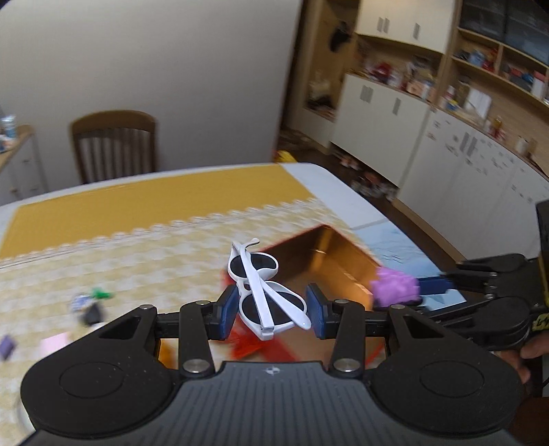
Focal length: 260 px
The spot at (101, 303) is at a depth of 27.4 cm.
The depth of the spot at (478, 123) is 131.6 cm.
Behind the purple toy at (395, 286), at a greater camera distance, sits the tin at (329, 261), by 17.9 cm.
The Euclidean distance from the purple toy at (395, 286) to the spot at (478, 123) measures 197.4 cm.
